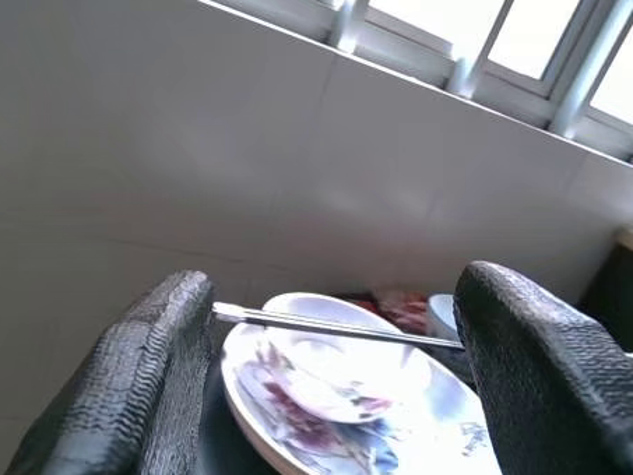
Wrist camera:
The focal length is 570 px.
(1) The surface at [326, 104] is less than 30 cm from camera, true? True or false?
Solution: false
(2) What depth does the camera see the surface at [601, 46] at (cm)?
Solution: 79.5 cm
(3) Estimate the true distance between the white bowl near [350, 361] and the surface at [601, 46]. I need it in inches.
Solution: 24.4 in
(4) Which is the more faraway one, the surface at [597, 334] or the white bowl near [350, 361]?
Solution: the white bowl near [350, 361]
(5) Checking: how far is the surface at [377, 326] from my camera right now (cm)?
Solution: 47.1 cm
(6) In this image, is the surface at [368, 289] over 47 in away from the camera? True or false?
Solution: false
